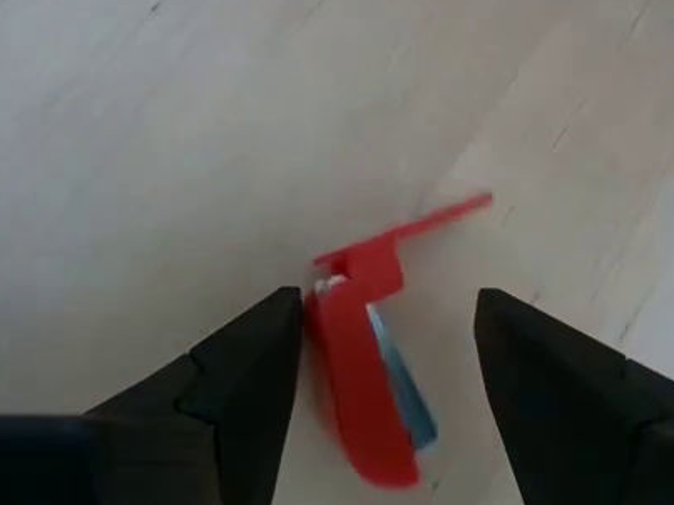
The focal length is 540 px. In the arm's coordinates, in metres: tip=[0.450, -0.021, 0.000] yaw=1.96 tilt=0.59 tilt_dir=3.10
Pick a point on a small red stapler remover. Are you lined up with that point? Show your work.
Small red stapler remover: at (362, 360)
Going straight down, the gripper lands at: (386, 312)
Offset right in the picture ≈ -0.006 m
Offset up in the picture ≈ -0.009 m
Picture right, in the arm's axes = (cos(yaw), sin(yaw)) = (cos(1.96), sin(1.96)) = (-0.379, 0.925)
Picture up, in the arm's axes = (-sin(yaw), cos(yaw)) = (-0.925, -0.379)
Move = offset right × picture right + offset up × picture up = -0.006 × (-0.379, 0.925) + (-0.009) × (-0.925, -0.379) = (0.011, -0.002) m
Target = tip + move = (0.450, -0.021) + (0.011, -0.002) = (0.461, -0.023) m
Distance to move = √(0.011² + (-0.002)²) = 0.011 m
Lined up (within 0.02 m)? 0.011 < 0.02, so yes
